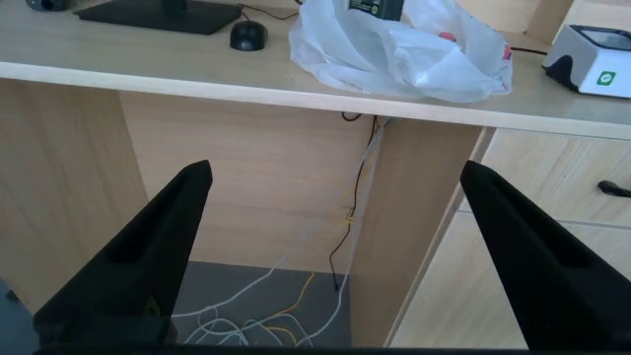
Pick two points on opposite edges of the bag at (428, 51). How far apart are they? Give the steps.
Real span ≈ 29.8 cm
Endpoints: (290, 51), (511, 51)
Span in pixels = 511 − 290 = 221 px
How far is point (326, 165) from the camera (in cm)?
92.6
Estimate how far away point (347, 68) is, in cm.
34.4
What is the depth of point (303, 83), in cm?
36.7
